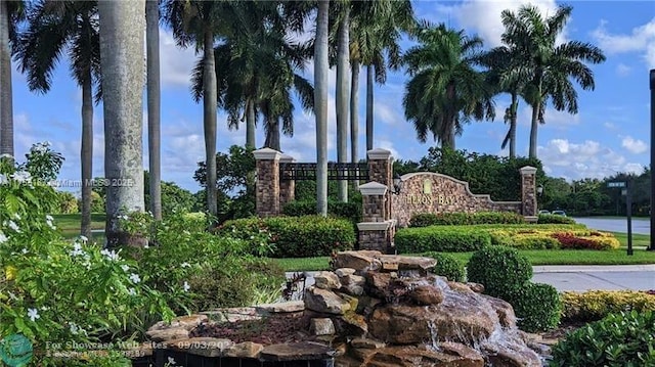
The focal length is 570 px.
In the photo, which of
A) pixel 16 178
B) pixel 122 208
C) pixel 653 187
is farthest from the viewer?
pixel 653 187

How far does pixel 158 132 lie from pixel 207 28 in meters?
6.75

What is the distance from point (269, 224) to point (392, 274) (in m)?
11.2

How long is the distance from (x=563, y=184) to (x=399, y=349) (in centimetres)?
7528

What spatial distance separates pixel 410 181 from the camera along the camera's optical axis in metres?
23.0

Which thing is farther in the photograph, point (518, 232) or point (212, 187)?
point (212, 187)

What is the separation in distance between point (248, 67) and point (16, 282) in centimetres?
2270

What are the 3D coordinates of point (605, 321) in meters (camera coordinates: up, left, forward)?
(-0.85, -1.72, 3.50)

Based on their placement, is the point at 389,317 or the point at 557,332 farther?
the point at 557,332

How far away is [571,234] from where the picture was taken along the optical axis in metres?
18.2

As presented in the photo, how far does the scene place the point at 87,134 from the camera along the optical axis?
20.8 m

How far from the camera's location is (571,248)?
1714cm

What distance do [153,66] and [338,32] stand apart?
26.5 ft

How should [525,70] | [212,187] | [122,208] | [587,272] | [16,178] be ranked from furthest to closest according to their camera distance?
[525,70], [212,187], [587,272], [122,208], [16,178]

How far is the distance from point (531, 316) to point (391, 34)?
2174cm

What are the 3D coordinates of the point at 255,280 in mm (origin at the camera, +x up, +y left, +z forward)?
(-1116, 828, 6504)

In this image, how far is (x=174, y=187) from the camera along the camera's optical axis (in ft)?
101

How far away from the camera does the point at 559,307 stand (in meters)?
6.85

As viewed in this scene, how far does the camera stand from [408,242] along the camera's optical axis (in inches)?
639

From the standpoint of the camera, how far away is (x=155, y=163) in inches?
626

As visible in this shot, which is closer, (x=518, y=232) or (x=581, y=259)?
(x=581, y=259)

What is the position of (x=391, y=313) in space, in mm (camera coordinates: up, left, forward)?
(-1233, -607, 5375)

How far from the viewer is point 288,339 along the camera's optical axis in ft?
16.3
